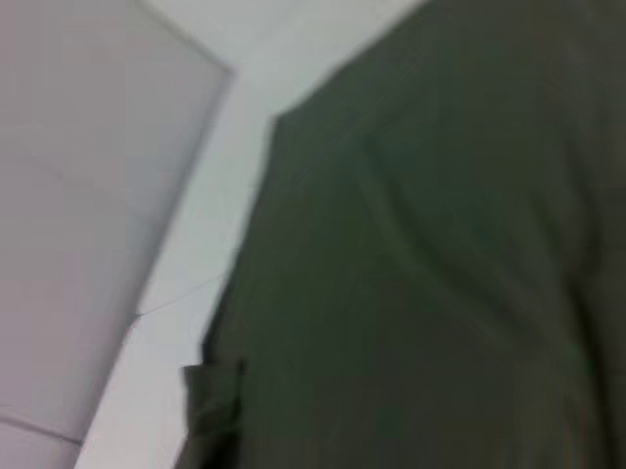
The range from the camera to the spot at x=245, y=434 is 540 millimetres.
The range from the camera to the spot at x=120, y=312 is 1007 millimetres.
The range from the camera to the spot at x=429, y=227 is 474 millimetres.
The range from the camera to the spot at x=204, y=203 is 981 millimetres.
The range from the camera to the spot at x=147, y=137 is 1119 millimetres.
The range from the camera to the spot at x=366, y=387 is 439 millimetres.
